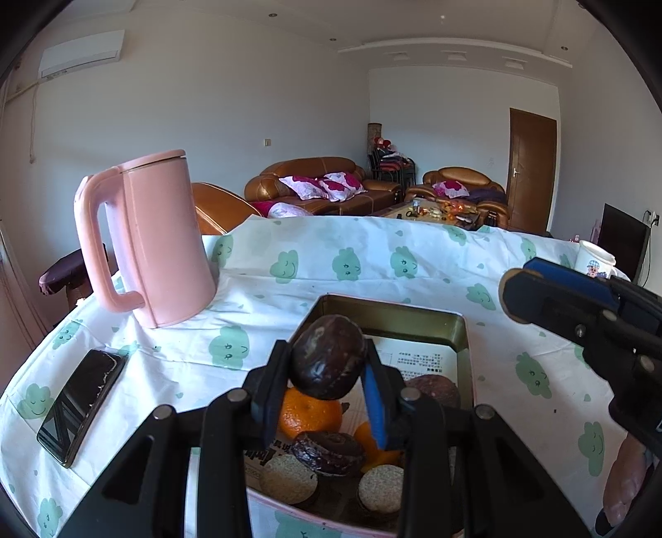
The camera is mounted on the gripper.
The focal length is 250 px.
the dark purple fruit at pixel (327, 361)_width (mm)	30
